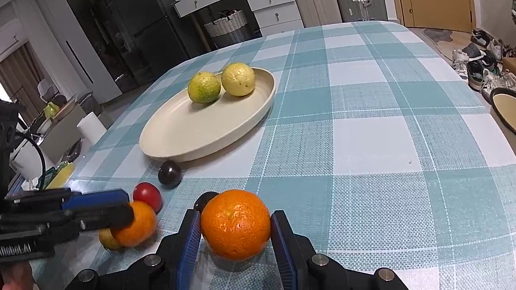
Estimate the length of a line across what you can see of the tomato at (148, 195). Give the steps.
True span ~ 3.1 cm
Edge pixels: (134, 187), (162, 203)
Span in the image = sqrt((162 - 134)**2 + (203 - 187)**2) = 32 px
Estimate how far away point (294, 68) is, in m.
0.330
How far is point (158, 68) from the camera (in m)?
2.134
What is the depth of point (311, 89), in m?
0.270
